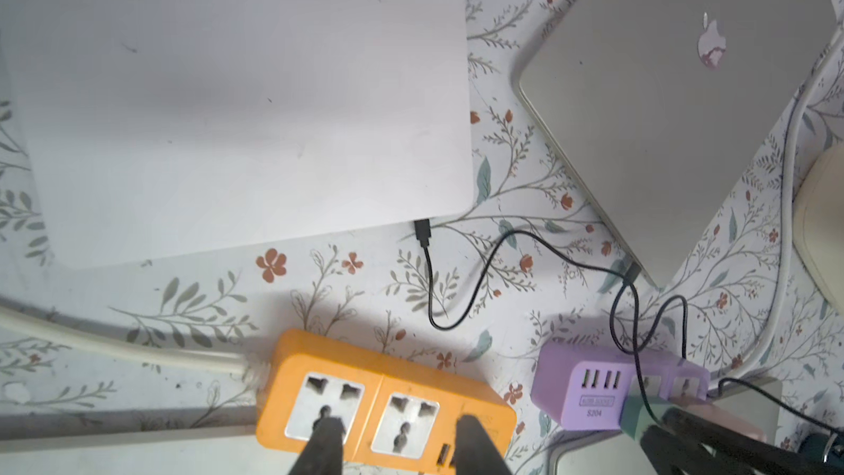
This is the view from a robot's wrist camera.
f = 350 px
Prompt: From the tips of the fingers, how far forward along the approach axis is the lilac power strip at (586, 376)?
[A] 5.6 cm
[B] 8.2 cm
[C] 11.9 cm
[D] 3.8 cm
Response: C

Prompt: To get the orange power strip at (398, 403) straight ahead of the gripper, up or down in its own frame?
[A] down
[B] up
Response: A

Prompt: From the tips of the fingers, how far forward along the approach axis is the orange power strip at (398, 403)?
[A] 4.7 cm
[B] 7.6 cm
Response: B

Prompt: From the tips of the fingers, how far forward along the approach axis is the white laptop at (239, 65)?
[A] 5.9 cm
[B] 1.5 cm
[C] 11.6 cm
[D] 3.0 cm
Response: C

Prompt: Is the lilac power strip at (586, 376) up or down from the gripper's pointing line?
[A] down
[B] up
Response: A

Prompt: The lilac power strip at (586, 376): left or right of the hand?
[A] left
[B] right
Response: B

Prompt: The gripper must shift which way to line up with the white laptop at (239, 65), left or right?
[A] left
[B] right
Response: A

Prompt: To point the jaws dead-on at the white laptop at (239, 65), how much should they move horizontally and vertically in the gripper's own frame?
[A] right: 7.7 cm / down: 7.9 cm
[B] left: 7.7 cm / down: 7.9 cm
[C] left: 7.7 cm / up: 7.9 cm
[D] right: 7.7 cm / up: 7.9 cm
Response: C

